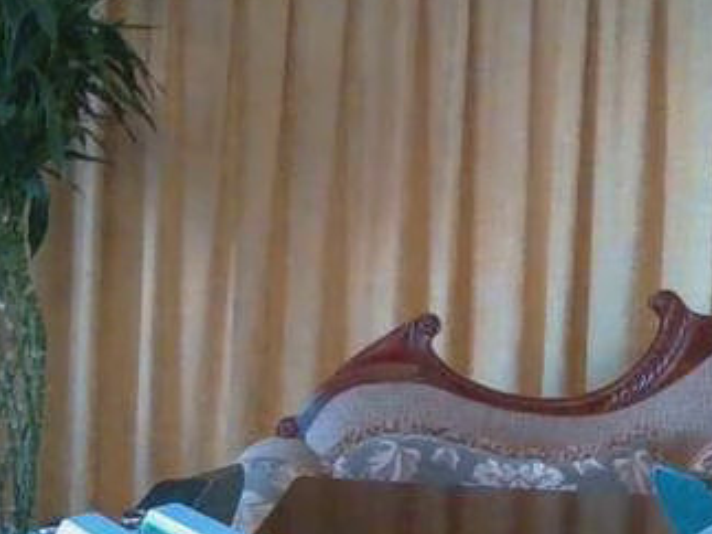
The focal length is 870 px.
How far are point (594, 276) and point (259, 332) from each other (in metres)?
1.003

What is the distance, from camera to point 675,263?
246.9 cm

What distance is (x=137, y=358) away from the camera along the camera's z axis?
2630mm

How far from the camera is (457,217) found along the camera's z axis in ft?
8.367

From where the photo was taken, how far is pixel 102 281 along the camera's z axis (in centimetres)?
264.4

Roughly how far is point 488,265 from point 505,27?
0.700 meters

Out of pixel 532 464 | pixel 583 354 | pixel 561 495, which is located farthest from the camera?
pixel 583 354

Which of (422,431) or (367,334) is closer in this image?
(422,431)

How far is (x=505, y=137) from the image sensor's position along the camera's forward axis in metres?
2.534

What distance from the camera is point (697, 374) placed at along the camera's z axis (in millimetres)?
1968

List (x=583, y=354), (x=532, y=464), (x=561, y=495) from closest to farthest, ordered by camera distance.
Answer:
(x=561, y=495)
(x=532, y=464)
(x=583, y=354)

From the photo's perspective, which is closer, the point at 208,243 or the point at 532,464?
the point at 532,464

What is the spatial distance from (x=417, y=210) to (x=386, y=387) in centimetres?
71.7

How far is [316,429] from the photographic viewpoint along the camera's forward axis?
2.011 meters

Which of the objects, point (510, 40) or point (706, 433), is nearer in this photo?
point (706, 433)

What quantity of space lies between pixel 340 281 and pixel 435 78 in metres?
0.659

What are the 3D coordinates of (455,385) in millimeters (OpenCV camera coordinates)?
(235, 277, 2030)

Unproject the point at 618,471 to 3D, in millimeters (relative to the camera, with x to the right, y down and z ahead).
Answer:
(544, 422, 1762)

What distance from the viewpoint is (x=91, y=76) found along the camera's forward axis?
224.3 cm

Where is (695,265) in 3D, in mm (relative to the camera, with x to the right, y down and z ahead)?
(976, -4, 2439)

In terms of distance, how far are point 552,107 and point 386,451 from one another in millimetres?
1236

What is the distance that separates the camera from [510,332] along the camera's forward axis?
253.3 centimetres

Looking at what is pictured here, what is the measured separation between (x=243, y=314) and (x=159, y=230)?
0.354 meters
